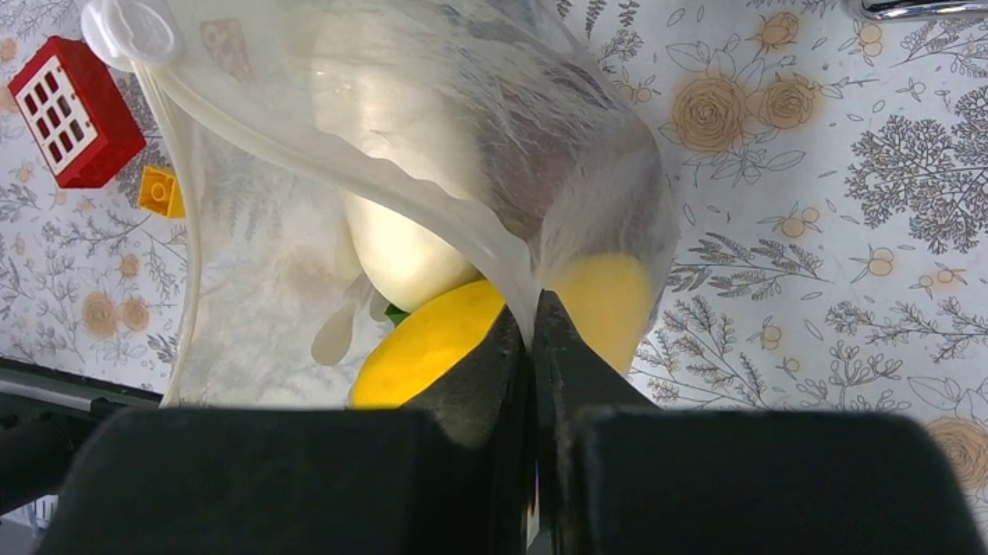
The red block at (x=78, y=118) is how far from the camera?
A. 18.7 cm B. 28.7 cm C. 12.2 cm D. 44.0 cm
D

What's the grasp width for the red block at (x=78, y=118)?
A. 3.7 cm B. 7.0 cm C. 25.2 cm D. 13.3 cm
B

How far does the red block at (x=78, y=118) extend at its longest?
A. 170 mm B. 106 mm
B

